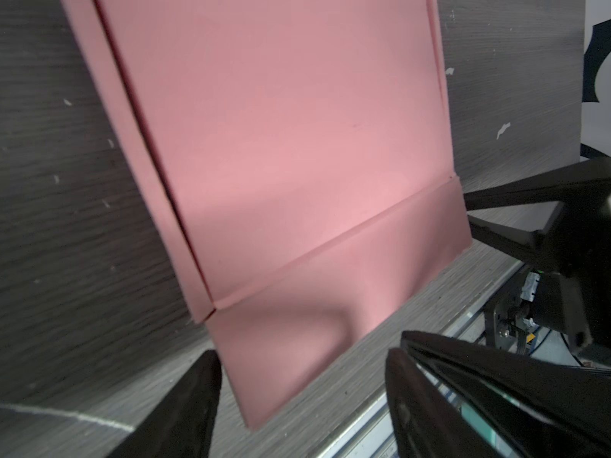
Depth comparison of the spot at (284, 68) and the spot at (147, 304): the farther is the spot at (147, 304).
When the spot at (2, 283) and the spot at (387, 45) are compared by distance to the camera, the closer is the spot at (2, 283).
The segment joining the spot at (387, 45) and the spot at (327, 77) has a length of 3.6 cm.
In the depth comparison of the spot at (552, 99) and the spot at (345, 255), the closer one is the spot at (345, 255).
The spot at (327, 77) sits 9.2 cm from the camera.
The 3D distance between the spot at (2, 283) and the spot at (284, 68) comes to 11.5 cm.
